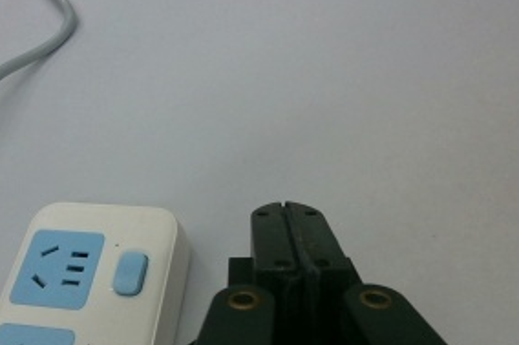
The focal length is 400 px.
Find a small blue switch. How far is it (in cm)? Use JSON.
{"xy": [132, 265], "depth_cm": 16.5}
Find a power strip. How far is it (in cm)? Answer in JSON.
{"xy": [88, 305], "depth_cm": 16.0}
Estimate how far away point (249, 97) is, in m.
0.245
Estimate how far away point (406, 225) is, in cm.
19.7
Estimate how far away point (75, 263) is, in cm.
16.9
